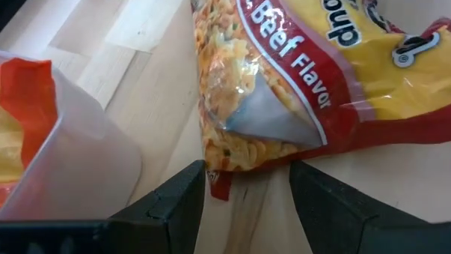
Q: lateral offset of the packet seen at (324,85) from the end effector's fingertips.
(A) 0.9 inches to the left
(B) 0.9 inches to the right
(B)
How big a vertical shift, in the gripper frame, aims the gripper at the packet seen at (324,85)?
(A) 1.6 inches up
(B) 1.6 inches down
(A)
